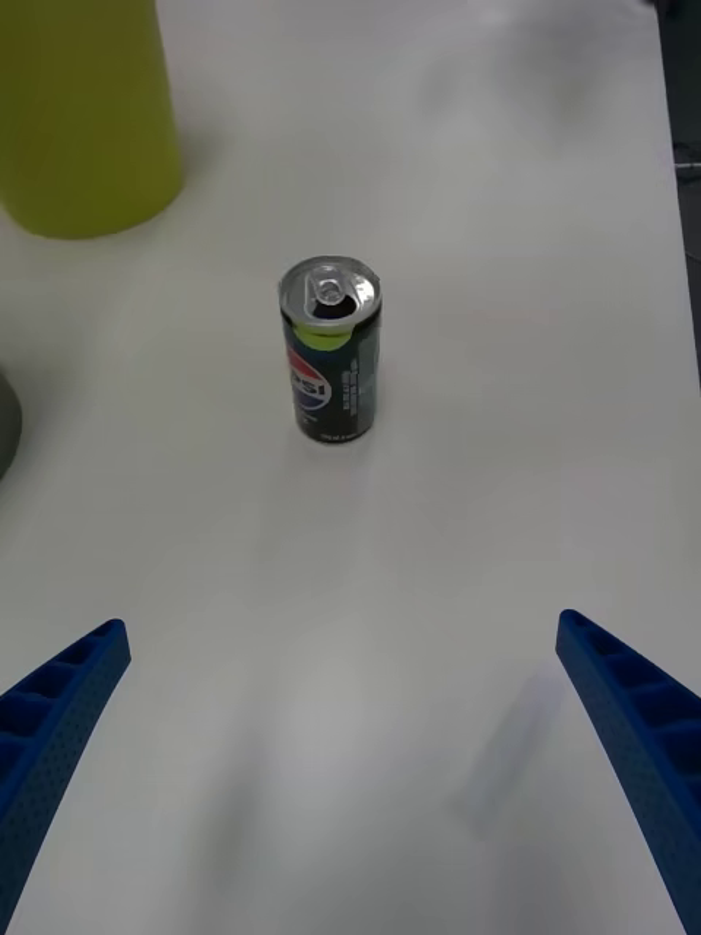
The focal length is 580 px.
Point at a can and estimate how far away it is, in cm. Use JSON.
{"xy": [329, 319], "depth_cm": 28.2}
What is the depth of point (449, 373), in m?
0.392
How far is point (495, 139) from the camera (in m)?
0.535
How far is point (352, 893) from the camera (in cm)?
24.6
